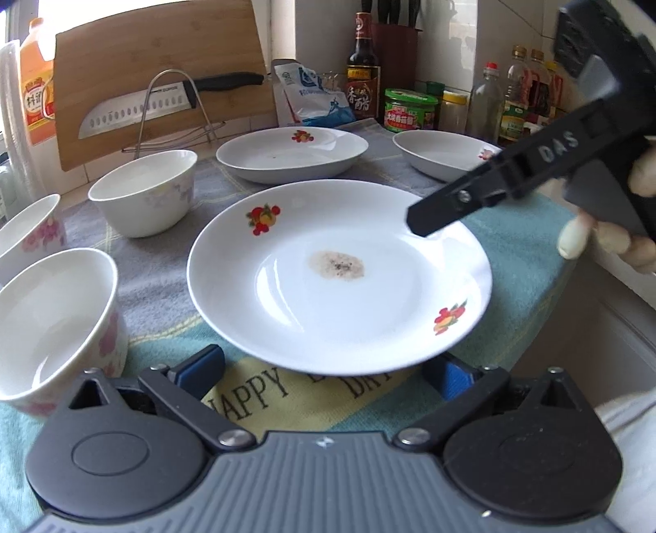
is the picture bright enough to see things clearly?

yes, bright and mostly clear

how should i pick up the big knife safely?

by its black handle, away from the blade

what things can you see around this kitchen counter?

there are white plates and bowls on a towel, a knife, a wooden board, several bottles, a green tub and gripper parts.

What is the range offset of the surface at (525, 117) behind the surface at (386, 301) in metres? Digits only.

0.307

At what distance from the camera does the brown stain at pixel (340, 274) appear in metres? Digits only.

0.201

